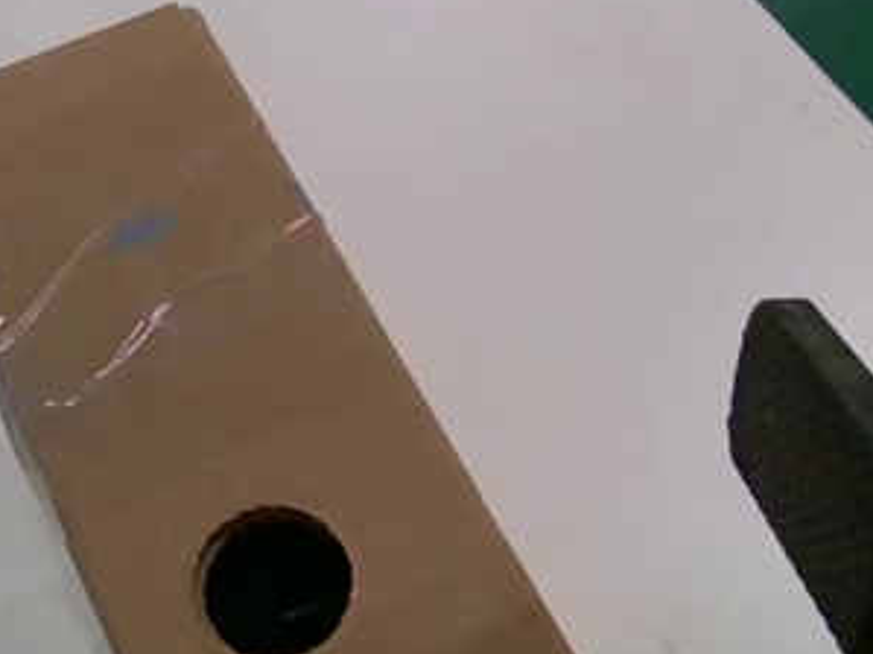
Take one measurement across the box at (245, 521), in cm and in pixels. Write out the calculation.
Physical span ≈ 5.0 cm
Edge pixels: (96, 609), (431, 412)
Apparent span = √((431 − 96)² + (609 − 412)²) = 389 px
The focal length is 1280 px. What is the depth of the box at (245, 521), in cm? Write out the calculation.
Distance from the camera = focal length × physical span ÷ apparent span = 1280 × 5.0 ÷ 389 = 16.5 cm
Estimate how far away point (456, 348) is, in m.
0.441
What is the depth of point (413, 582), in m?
0.159
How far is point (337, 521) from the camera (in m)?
0.163
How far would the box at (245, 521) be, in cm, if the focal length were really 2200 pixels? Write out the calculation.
Distance from the camera = focal length × physical span ÷ apparent span = 2200 × 5.0 ÷ 389 = 28.3 cm
